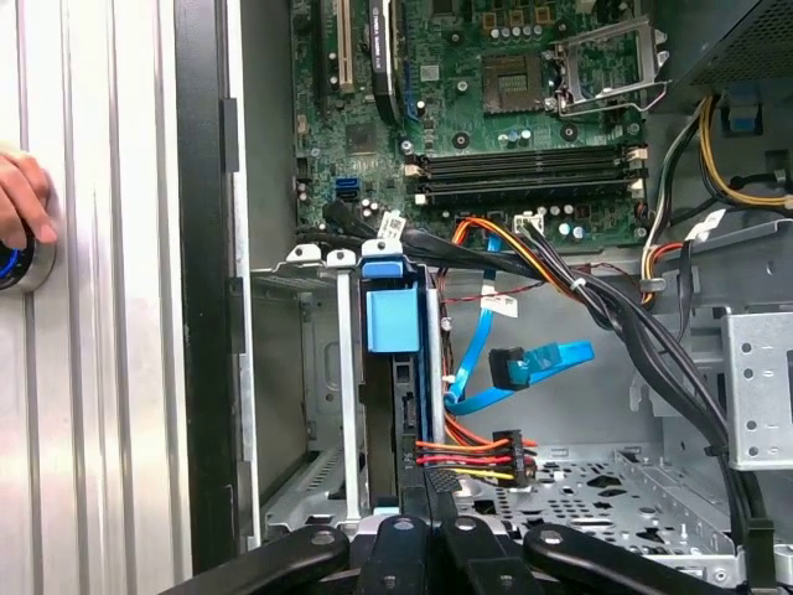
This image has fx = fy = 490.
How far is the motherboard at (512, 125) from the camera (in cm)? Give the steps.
Real span ≈ 24.4 cm
Endpoints: (295, 125), (643, 125)
Apparent span = 643 − 295 = 348 px
Distance = focal length × real span ÷ apparent span = 490 × 24.4 ÷ 348 = 34.4 cm
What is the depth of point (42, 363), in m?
0.396
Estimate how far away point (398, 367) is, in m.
0.214
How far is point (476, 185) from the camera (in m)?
0.337
